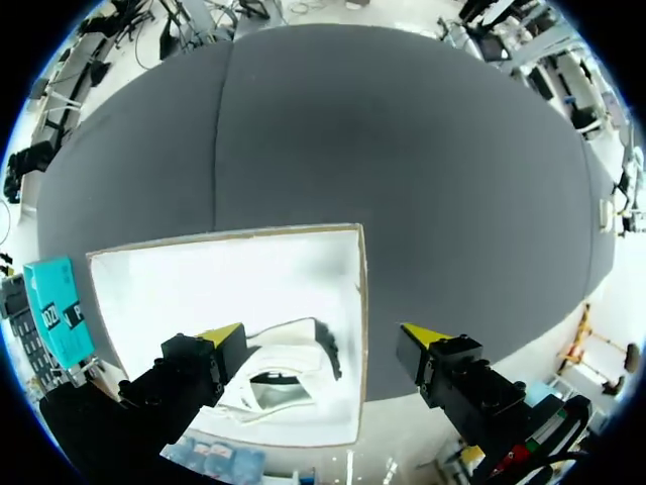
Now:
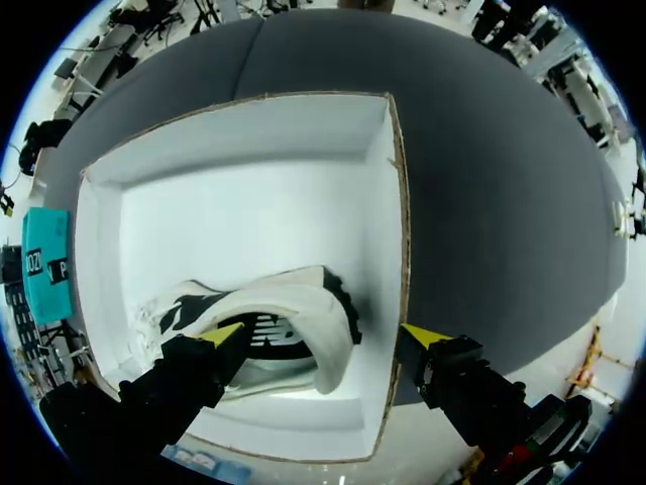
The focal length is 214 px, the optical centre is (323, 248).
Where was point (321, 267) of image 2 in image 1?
[313, 320]
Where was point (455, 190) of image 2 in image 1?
[424, 246]
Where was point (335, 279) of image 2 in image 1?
[324, 327]
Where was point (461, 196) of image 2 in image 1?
[429, 250]
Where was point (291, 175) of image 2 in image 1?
[281, 250]
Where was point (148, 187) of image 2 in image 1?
[154, 252]
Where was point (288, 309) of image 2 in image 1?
[295, 370]
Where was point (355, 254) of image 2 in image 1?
[338, 309]
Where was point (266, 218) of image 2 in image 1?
[266, 286]
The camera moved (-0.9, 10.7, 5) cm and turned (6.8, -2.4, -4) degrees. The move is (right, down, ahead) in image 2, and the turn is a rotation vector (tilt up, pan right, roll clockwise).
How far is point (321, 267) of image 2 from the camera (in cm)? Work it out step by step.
In image 1: (313, 320)
Lens distortion: small
Corrected for the turn = (313, 320) rotated by (-6.8, 2.4, 4) degrees = (316, 349)
Disparity in y = 349 − 267 = 82 px
Pixels from centre = 349 − 248 = 101 px
Depth = (focal length × move down − pixels from centre × move ahead) ÷ disparity = (214 × 10.7 − 101 × 5) ÷ 82 = (2289.8 − 505) ÷ 82 = 1784.8 ÷ 82 = 21.8 cm
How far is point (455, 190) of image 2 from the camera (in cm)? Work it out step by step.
In image 1: (424, 246)
Lens distortion: too large to triangulate
Depth ≈ 21.2 cm
